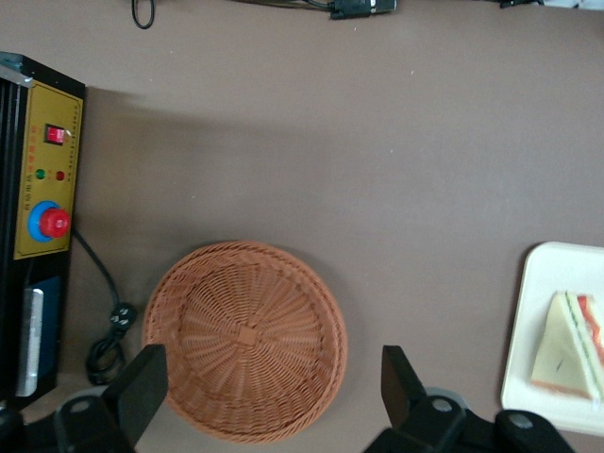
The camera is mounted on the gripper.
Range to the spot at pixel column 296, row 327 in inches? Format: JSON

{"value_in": 21.3}

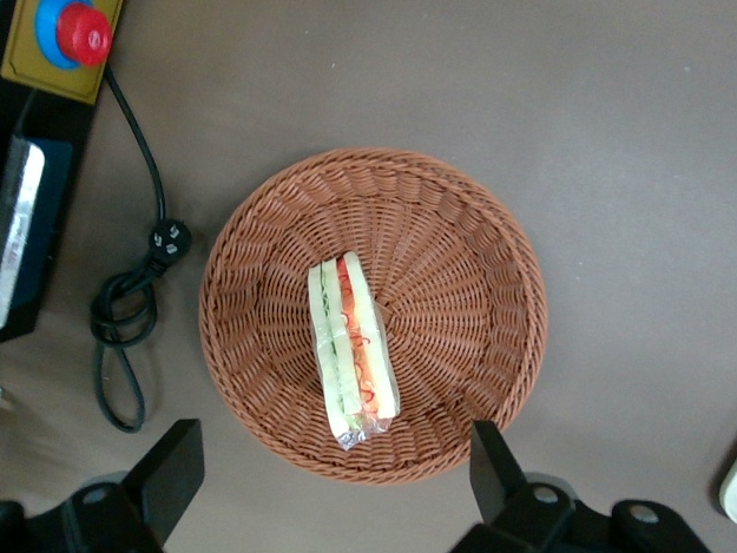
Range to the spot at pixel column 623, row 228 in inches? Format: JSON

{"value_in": 16.1}

